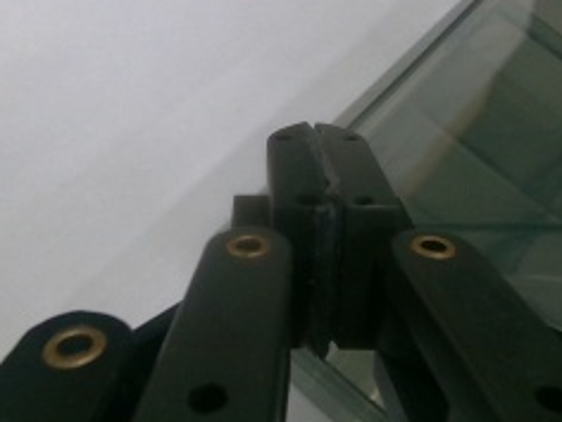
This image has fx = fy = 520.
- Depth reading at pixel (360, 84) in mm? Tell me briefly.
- Its depth is about 250 mm.
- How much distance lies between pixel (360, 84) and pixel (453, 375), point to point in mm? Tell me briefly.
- Around 206 mm, point to point.
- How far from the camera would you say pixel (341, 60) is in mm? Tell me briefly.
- Depth: 256 mm.
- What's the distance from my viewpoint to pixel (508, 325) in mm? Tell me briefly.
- Depth: 64 mm.
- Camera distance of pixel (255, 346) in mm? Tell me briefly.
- It's roughly 61 mm from the lens.
